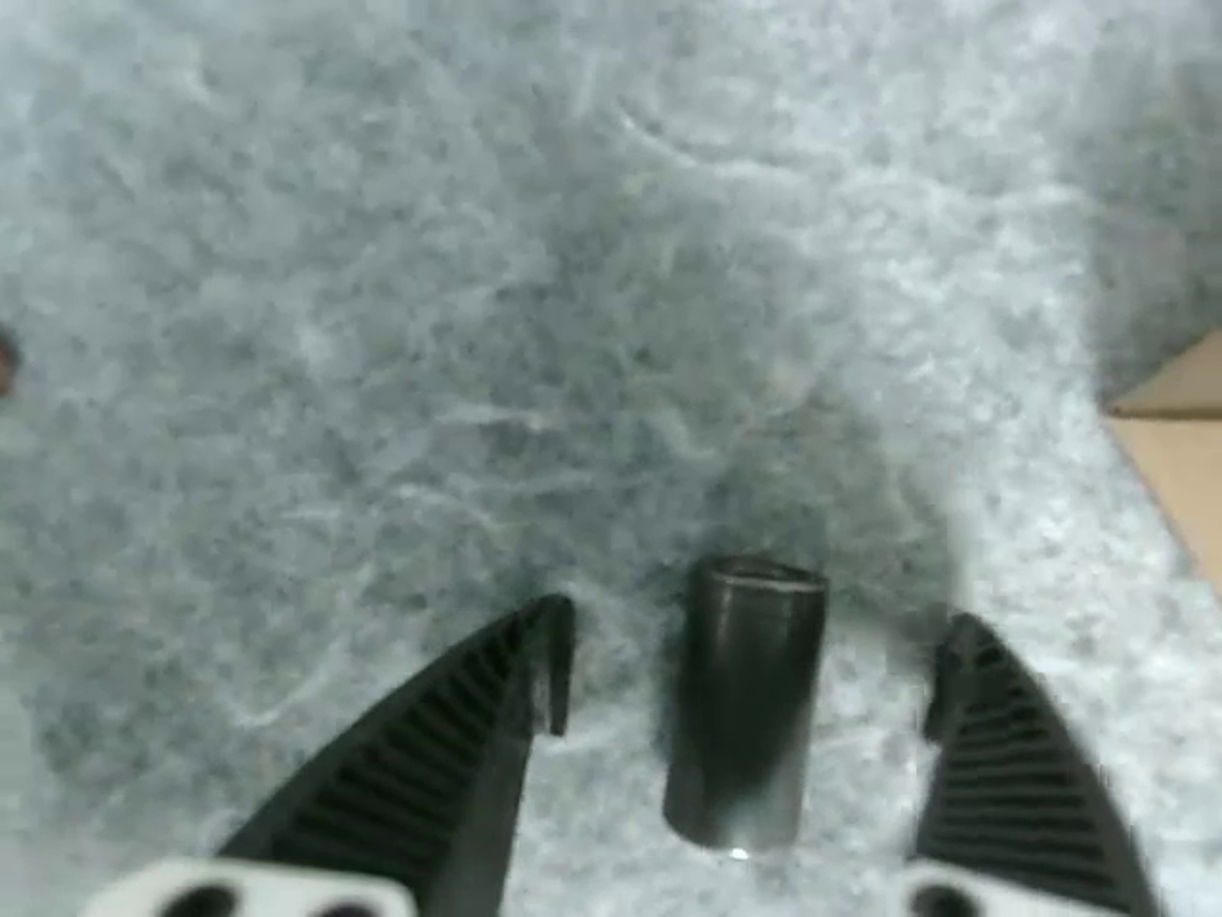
- the cardboard box camera depth (cm): 10.3
- the dark sleeve depth from viewpoint (cm): 9.9
- the dark sleeve width (cm): 1.6
